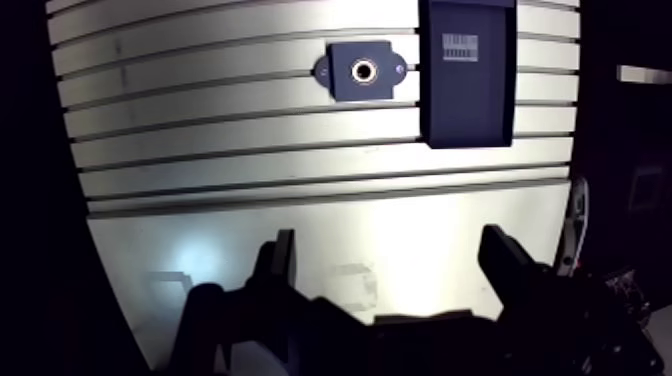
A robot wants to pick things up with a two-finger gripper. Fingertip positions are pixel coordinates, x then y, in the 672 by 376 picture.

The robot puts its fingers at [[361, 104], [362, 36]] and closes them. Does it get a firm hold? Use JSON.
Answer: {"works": true}

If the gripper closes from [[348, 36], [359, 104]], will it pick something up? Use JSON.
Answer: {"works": true}

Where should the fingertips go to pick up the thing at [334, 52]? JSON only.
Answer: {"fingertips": [[350, 36], [354, 104]]}

